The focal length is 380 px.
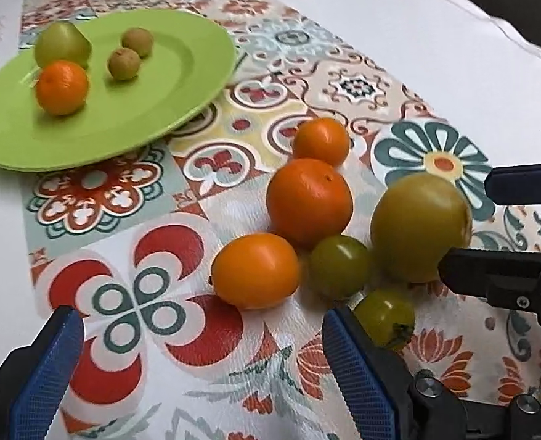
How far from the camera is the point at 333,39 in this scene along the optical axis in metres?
0.319

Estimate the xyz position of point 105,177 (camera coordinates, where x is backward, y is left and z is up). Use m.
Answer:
(-0.209, 0.097, 0.025)

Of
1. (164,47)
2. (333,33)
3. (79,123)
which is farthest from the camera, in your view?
(333,33)

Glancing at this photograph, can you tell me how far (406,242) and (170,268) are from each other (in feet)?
0.357

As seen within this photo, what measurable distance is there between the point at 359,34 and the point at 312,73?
3.85 inches

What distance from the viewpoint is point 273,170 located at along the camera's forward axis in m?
0.216

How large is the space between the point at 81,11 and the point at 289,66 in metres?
0.297

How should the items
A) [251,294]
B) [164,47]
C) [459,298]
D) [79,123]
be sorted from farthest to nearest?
[164,47]
[79,123]
[459,298]
[251,294]

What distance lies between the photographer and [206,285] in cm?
17.2

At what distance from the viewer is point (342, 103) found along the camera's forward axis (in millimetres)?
258

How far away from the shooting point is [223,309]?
0.544ft

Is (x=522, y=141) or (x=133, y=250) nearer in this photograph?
(x=133, y=250)

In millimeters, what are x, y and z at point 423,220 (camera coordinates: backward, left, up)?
(-148, -64, 0)

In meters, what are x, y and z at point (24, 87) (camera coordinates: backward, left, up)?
(-0.255, 0.202, 0.112)

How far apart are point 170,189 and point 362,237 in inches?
4.22

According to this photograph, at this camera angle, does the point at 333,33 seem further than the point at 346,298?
Yes

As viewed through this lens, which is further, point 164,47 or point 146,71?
point 164,47

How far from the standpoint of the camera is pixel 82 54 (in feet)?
0.832

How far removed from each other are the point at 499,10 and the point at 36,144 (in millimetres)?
594

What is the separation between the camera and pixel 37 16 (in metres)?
0.386

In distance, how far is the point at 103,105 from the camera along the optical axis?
245 mm

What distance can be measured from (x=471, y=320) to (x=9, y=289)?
23.6cm

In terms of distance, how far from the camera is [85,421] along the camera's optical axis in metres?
0.129
